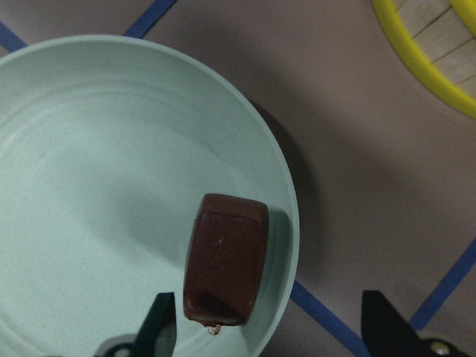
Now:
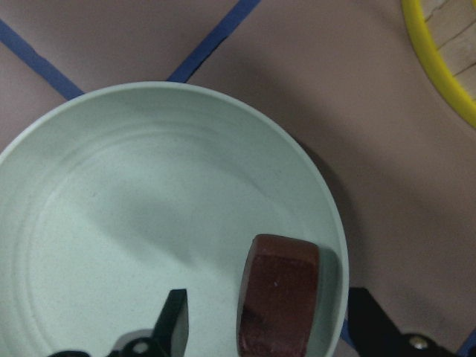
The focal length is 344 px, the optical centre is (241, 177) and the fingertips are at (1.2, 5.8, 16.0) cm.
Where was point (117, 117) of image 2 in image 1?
[65, 74]
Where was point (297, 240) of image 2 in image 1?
[246, 199]
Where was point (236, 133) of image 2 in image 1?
[189, 93]
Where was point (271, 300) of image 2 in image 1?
[215, 258]
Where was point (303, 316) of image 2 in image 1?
[248, 273]
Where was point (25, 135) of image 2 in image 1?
out of view
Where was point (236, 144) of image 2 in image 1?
[190, 105]
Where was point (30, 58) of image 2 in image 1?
out of view
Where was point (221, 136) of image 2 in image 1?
[175, 96]
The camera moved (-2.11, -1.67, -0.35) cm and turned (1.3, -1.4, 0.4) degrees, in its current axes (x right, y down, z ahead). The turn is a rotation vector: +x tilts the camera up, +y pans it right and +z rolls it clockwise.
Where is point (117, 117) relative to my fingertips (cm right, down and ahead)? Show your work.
In image 1: (65, 74)
Lens distortion: small
Corrected for the turn = (65, 74) rotated by (-1.3, 1.4, -0.4) degrees = (76, 85)
Parallax in x = 76 - 117 = -41 px
Pixels from centre = 76 - 241 = -165 px
Depth = (focal length * move right - pixels from centre * move ahead) / parallax = (344 * (-2.11) - (-165) * (-0.35)) / (-41) = (-725.84 - 57.75) / (-41) = -783.59 / (-41) = 19.1 cm
Right of the camera = (x - centre x) * depth / focal length = (117 - 241) * 19.1 / 344 = -6.9 cm
Down from the camera = (y - centre y) * depth / focal length = (117 - 177) * 19.1 / 344 = -3.3 cm
From the fingertips = (right, down, depth) - fingertips = (-6.9, -3.3, 19.1) - (1.2, 5.8, 16.0) = (-8.1, -9.1, 3.1) cm
Between the fingers? no
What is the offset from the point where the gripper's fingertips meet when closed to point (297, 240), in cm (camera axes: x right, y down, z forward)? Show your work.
In image 1: (246, 199)
Lens distortion: small
Corrected for the turn = (246, 199) rotated by (-1.3, 1.4, -0.4) degrees = (255, 207)
Parallax in x = 255 - 297 = -42 px
Pixels from centre = 255 - 241 = 14 px
Depth = (focal length * move right - pixels from centre * move ahead) / parallax = (344 * (-2.11) - 14 * (-0.35)) / (-42) = (-725.84 - (-4.9)) / (-42) = -720.94 / (-42) = 17.2 cm
Right of the camera = (x - centre x) * depth / focal length = (297 - 241) * 17.2 / 344 = 2.8 cm
Down from the camera = (y - centre y) * depth / focal length = (240 - 177) * 17.2 / 344 = 3.1 cm
From the fingertips = (right, down, depth) - fingertips = (2.8, 3.1, 17.2) - (1.2, 5.8, 16.0) = (1.6, -2.7, 1.2) cm
Between the fingers? no
